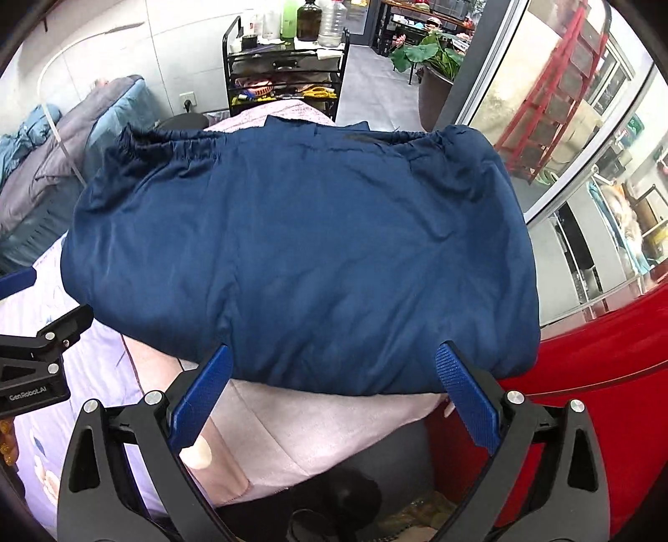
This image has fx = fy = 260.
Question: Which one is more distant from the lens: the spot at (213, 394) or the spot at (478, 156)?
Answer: the spot at (478, 156)

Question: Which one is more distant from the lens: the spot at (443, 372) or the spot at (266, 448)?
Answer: the spot at (266, 448)

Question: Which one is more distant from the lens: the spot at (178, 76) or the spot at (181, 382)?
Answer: the spot at (178, 76)

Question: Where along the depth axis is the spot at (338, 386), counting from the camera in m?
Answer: 0.182 m

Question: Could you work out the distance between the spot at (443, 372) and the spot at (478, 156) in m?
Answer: 0.200 m

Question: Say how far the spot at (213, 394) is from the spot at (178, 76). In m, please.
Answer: 1.097 m

